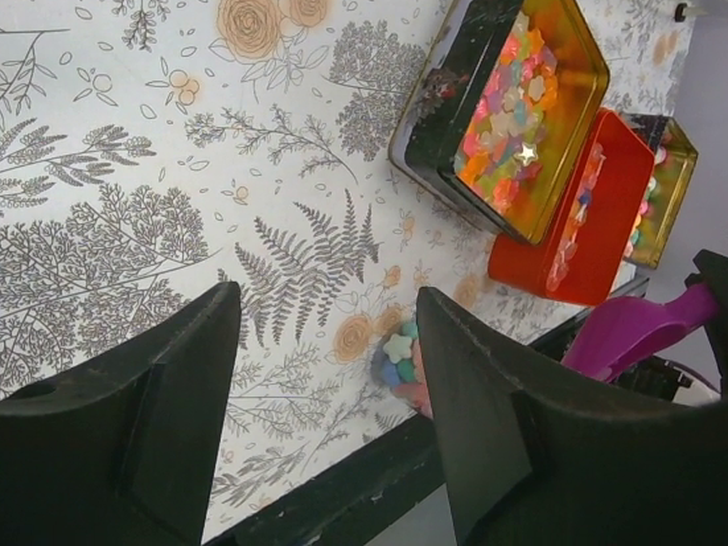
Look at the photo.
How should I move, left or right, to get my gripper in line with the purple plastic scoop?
right
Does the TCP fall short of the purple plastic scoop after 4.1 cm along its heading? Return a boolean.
True
